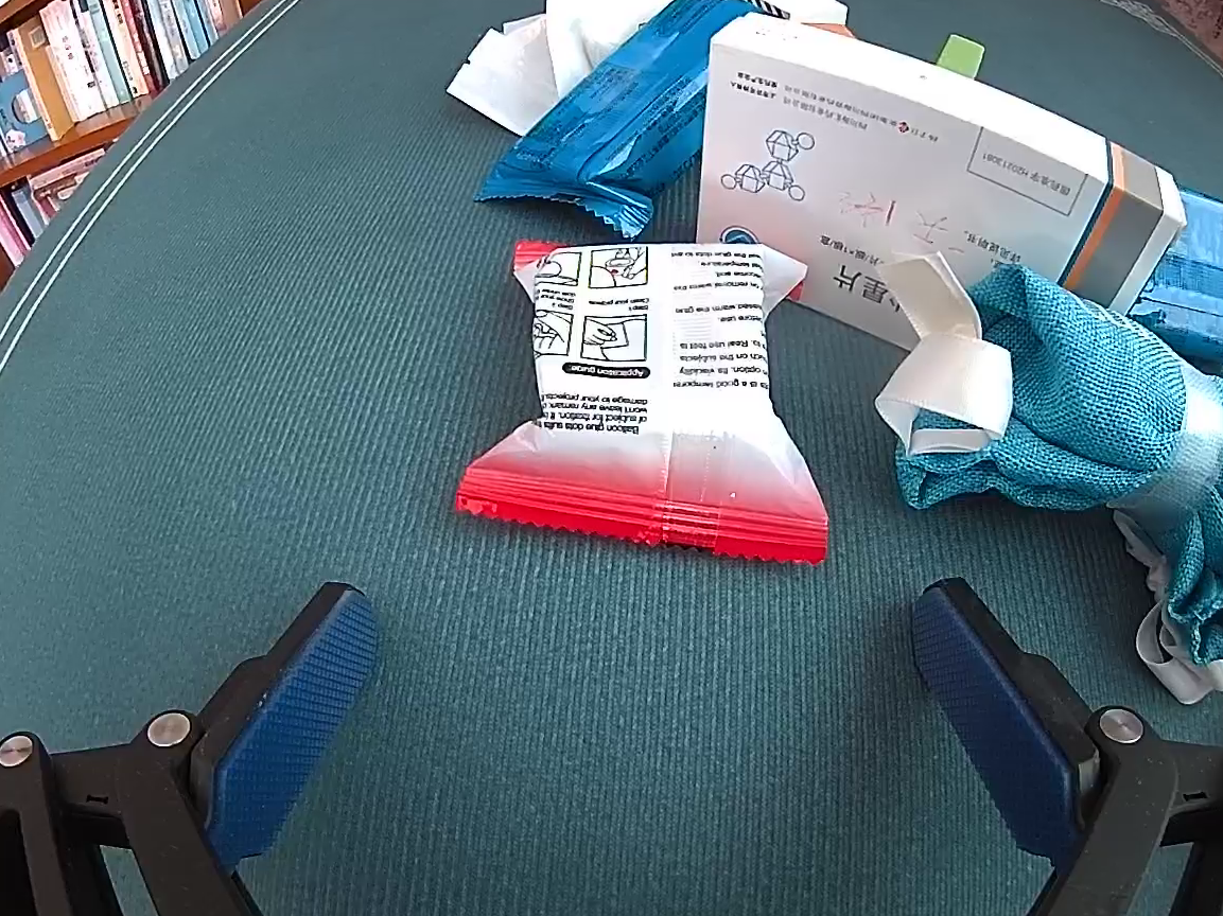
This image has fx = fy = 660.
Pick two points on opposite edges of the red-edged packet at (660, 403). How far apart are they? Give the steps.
Actual size ≈ 5.9 cm
Endpoints: (639, 541), (685, 244)
Size in pixels = √((685 − 639)² + (541 − 244)²) = 301 px
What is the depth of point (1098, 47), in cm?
29.7
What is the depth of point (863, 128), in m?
0.115
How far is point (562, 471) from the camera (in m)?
0.112
